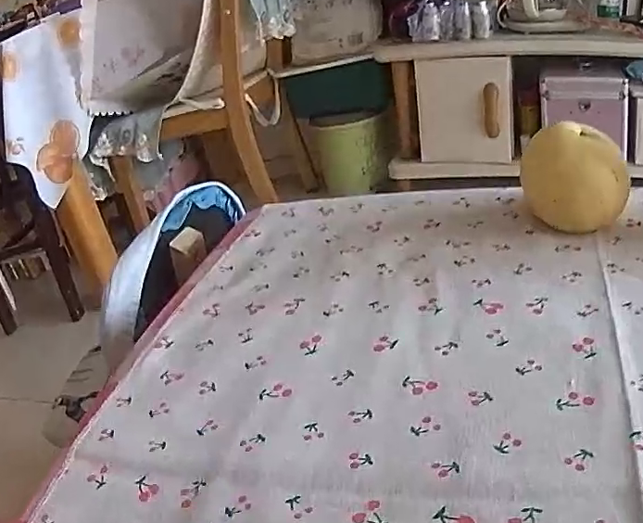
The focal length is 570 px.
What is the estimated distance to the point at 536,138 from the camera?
38.3 centimetres

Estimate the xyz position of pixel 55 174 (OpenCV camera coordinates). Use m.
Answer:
(-0.667, -0.236, 1.295)

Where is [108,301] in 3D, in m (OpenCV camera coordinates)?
(-0.190, 0.027, 0.480)

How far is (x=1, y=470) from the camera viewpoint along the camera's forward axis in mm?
1080

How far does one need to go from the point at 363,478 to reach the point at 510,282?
171 mm

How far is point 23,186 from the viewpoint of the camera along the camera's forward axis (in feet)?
4.359

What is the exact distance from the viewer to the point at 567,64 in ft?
4.305

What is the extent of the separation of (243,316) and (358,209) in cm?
16.6

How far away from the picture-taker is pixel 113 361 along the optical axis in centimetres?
50.0

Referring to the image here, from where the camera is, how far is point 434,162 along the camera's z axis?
1.509 meters

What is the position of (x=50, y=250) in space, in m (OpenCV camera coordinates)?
(-0.756, -0.062, 1.454)

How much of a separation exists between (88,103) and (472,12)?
0.954m

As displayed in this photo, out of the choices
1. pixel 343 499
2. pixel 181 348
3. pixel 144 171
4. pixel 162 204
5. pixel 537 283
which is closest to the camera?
pixel 343 499

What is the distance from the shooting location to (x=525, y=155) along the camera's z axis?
0.389m

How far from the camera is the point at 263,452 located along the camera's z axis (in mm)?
268

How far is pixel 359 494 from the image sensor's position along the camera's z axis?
0.231 m

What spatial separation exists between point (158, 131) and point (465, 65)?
0.788 meters

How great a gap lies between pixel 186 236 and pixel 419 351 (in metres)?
0.338

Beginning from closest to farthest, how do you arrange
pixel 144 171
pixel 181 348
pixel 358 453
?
pixel 358 453 < pixel 181 348 < pixel 144 171

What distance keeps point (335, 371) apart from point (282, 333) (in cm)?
5.9

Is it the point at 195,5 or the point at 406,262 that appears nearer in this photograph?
the point at 406,262

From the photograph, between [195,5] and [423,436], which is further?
[195,5]

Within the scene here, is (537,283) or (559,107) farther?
(559,107)
